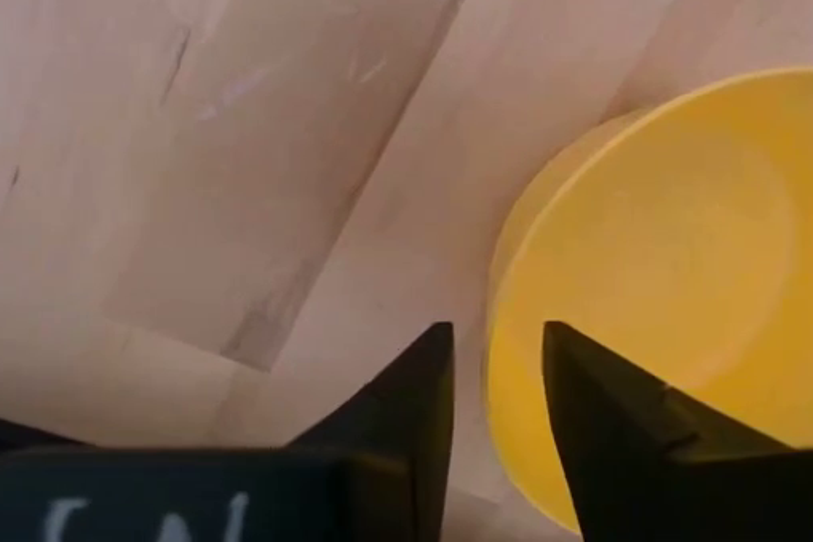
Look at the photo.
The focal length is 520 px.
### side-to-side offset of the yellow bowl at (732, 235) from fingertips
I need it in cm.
For the yellow bowl at (732, 235): 7.5 cm right.

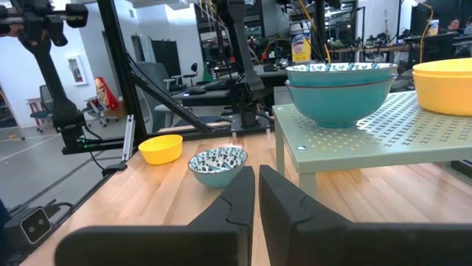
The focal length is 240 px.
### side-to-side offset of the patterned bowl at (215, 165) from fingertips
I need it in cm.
For the patterned bowl at (215, 165): 5.2 cm left.

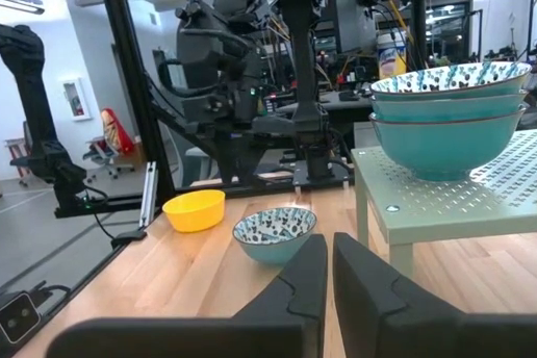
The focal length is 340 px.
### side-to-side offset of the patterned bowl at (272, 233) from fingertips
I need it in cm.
For the patterned bowl at (272, 233): 5.2 cm left.

